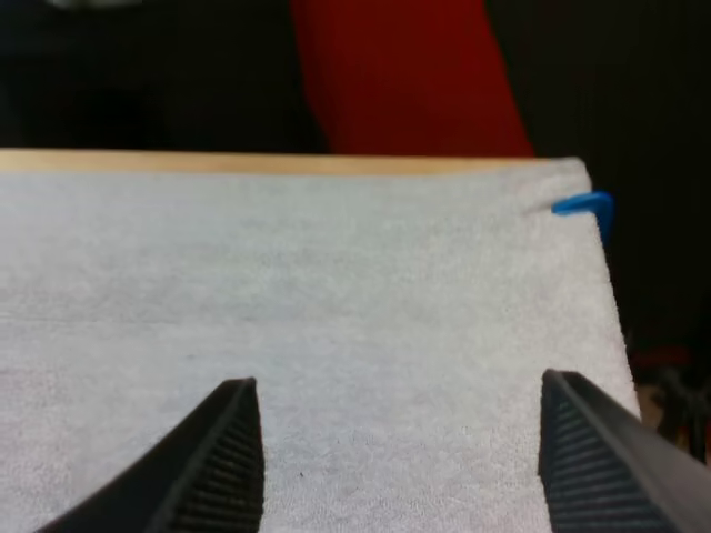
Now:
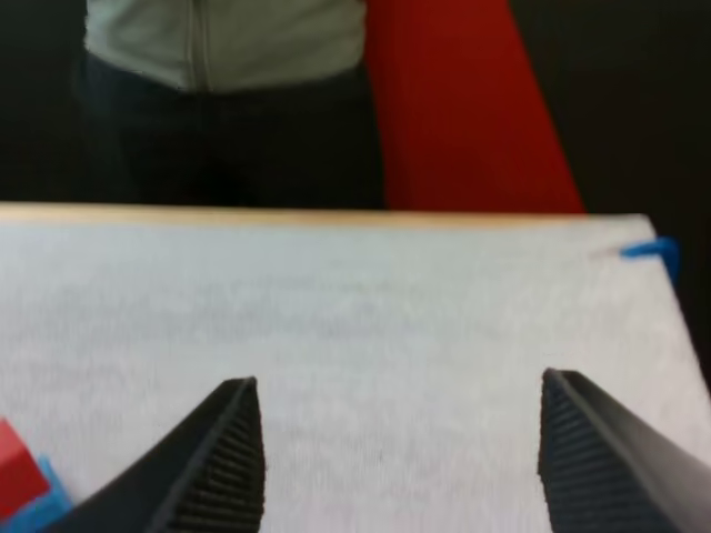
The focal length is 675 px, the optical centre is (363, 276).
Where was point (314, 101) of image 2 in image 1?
[220, 25]
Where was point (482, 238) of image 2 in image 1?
[412, 190]
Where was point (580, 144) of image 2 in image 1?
[517, 63]
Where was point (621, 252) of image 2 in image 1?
[553, 208]
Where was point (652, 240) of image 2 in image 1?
[587, 193]
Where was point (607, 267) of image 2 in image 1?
[541, 226]
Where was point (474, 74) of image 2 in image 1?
out of view
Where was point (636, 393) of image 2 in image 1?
hidden
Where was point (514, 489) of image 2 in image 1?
[443, 509]
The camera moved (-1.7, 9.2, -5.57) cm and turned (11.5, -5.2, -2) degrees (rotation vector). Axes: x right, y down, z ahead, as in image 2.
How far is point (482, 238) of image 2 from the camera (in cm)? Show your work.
Match in image 1: (412, 190)
Lens distortion: small
Corrected for the turn = (412, 190) rotated by (-11.5, 5.2, 2) degrees = (475, 329)
Parallax in y = 329 - 238 = 91 px
Pixels from centre = 329 - 276 = 53 px
Depth = (focal length * move down - pixels from centre * move ahead) / parallax = (675 * 9.2 - 53 * (-5.57)) / 91 = (6210 - (-295.21)) / 91 = 6505.21 / 91 = 71.5 cm
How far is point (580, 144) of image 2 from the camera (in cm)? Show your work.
Match in image 1: (517, 63)
Lens distortion: small
Corrected for the turn = (517, 63) rotated by (-11.5, 5.2, 2) degrees = (580, 208)
Parallax in y = 208 - 144 = 64 px
Pixels from centre = 208 - 276 = -68 px
Depth = (focal length * move down - pixels from centre * move ahead) / parallax = (675 * 9.2 - (-68) * (-5.57)) / 64 = (6210 - 378.76) / 64 = 5831.24 / 64 = 91.1 cm
